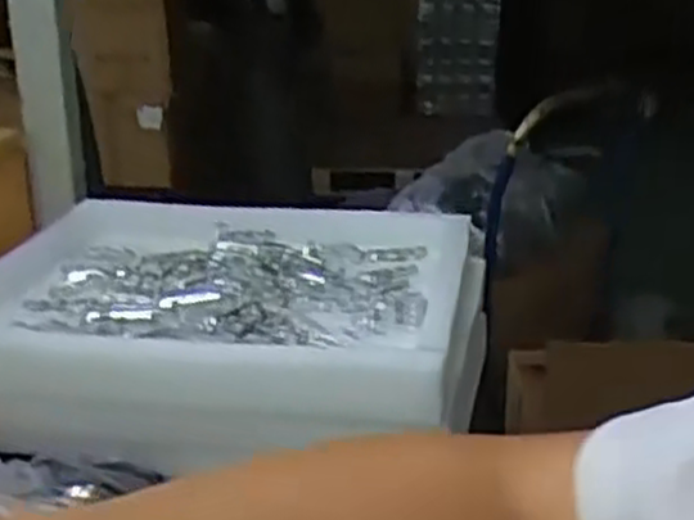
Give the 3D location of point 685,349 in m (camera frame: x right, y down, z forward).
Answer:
(0.594, 0.157, 1.699)

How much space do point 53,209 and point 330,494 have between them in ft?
2.31

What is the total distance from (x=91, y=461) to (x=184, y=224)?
0.25m

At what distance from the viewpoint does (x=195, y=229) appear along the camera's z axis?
2.952 ft

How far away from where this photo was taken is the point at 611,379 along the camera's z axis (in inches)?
68.88

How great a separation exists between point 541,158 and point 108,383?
1595 millimetres

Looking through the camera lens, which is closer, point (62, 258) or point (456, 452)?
point (456, 452)

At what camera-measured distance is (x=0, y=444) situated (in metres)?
0.72

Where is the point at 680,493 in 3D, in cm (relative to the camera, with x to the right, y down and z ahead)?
(10.9, 7.6, 31.4)

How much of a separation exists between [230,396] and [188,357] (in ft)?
0.12

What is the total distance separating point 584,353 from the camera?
1.69 m

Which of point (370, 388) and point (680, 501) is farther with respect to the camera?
point (370, 388)

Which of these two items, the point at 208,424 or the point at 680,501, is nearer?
the point at 680,501

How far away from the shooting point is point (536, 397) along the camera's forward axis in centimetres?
177.5

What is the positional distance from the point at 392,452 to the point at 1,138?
59.9 cm

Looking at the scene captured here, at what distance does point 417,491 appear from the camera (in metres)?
0.39

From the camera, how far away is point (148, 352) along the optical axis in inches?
25.60

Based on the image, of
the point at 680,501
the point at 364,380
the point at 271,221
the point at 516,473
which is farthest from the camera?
the point at 271,221

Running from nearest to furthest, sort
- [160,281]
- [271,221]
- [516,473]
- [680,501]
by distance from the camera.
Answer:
[680,501]
[516,473]
[160,281]
[271,221]

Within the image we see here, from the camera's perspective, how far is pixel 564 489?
389mm

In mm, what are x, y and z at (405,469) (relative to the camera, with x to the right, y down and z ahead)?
(23, 84, 395)

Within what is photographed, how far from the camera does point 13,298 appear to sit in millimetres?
749

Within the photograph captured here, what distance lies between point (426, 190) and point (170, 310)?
1489 mm
